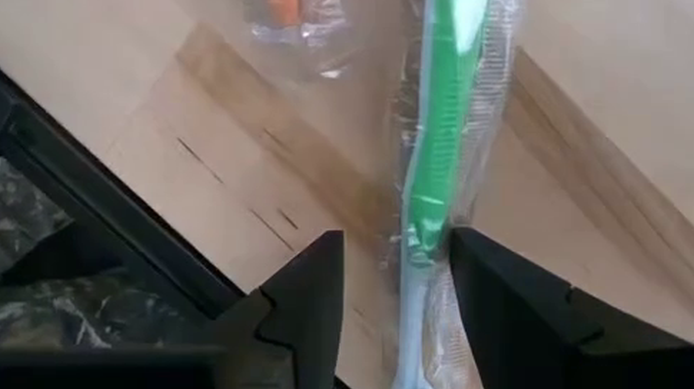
- TCP vertical move in camera frame for the green-handled wrapped toothbrush at <444, 66>: Up.
- the green-handled wrapped toothbrush at <444, 66> distance from viewpoint: 9 cm.
